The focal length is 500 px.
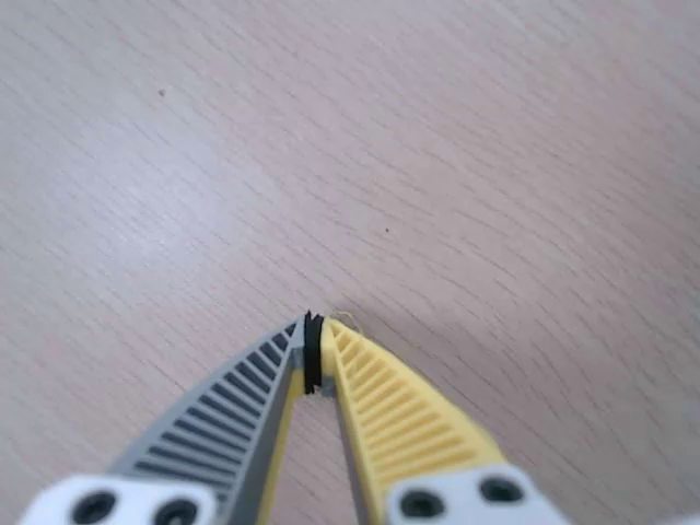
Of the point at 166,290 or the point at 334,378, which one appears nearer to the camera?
the point at 334,378

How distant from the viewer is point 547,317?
12.5 cm

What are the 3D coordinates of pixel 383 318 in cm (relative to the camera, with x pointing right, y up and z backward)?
(1.2, -1.6, -12.9)

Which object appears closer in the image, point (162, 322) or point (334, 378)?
point (334, 378)

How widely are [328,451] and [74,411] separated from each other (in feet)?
0.241

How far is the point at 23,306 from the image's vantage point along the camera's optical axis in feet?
0.460

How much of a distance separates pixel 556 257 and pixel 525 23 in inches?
2.20

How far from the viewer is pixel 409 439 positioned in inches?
3.45

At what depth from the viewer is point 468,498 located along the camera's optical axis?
7.3 cm

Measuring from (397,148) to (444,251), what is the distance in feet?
0.093

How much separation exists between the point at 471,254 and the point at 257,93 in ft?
0.221

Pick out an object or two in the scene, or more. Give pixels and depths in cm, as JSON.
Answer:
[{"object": "bare pale wood-grain worktop", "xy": [461, 142], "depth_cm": 12.2}]

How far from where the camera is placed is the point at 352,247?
128 mm

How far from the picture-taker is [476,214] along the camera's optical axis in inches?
4.86

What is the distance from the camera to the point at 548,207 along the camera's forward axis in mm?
121

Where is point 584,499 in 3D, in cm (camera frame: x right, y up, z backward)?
(6.4, -6.3, -12.9)

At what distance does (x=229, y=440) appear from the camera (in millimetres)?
85
